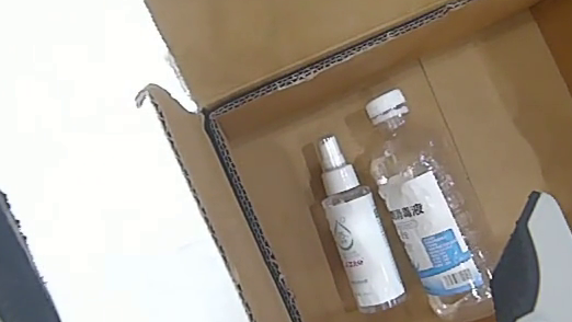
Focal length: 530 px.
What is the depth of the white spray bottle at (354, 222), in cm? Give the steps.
Physical size ~ 13.9 cm
Edge pixels: (325, 137), (384, 307)
Apparent size = sqrt((384 - 325)**2 + (307 - 137)**2) = 180 px
Depth = focal length * physical size / apparent size = 530 * 13.9 / 180 = 40.9 cm
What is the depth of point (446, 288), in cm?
39.4
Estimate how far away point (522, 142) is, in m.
0.440
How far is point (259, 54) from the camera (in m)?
0.266
